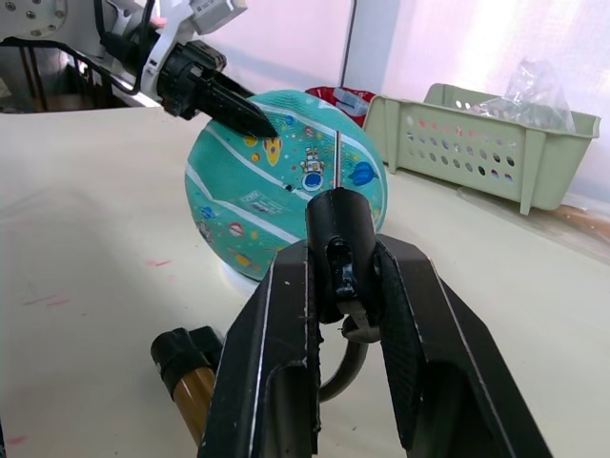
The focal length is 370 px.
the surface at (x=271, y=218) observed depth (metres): 0.303
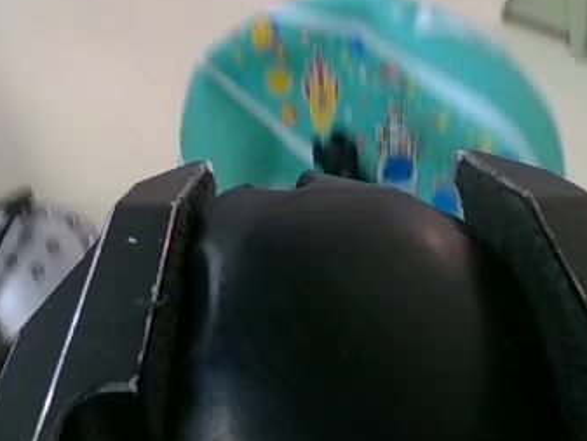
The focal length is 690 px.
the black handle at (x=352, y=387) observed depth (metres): 0.066
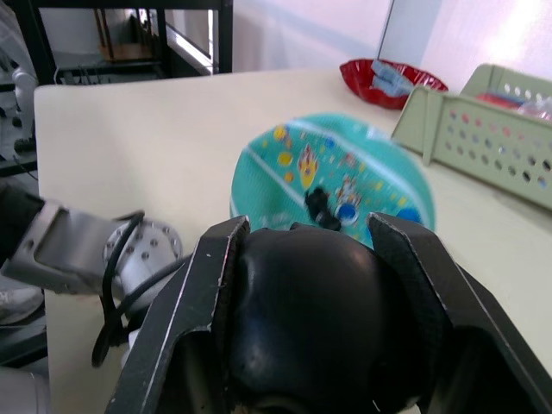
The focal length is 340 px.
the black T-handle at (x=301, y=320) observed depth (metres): 0.063
